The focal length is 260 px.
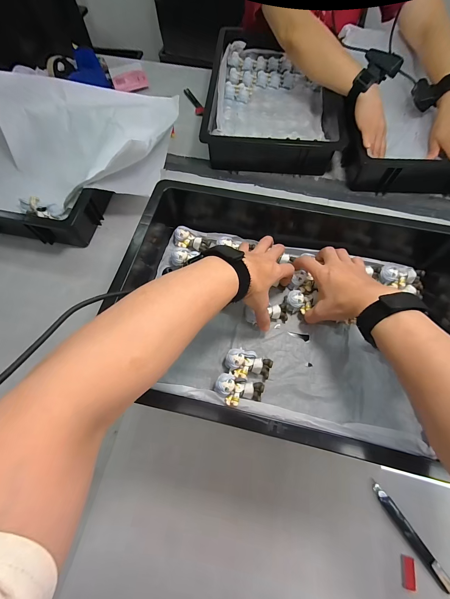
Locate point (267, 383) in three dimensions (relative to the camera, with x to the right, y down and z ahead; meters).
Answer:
(0.060, 0.116, 0.365)

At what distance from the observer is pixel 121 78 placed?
717 millimetres

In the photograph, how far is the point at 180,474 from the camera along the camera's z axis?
1.265 feet

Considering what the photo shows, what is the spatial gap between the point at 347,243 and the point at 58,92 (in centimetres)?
70.4

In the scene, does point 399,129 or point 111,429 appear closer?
point 111,429

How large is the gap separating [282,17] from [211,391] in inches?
30.64

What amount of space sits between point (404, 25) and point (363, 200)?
0.473 metres

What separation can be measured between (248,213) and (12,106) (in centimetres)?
59.5

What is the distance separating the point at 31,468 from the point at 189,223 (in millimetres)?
400

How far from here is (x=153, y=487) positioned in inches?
14.62

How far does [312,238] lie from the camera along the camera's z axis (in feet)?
1.460

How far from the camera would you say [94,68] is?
2.336ft

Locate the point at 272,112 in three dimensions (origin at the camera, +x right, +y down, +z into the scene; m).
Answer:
(0.122, -0.482, 0.678)

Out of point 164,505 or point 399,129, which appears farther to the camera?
point 399,129

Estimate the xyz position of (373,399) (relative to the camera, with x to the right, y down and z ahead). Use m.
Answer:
(0.197, 0.134, 0.350)

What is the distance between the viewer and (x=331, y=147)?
1.865 ft

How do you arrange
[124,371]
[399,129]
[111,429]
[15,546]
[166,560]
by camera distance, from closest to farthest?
[15,546], [124,371], [166,560], [111,429], [399,129]

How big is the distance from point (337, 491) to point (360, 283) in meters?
0.305

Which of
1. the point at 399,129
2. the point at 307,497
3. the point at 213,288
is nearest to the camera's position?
the point at 213,288

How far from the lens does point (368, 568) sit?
1.147ft

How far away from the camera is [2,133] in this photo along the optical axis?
0.607 meters

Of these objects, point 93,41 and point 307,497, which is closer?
point 307,497

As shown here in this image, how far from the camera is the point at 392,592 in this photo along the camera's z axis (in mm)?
342
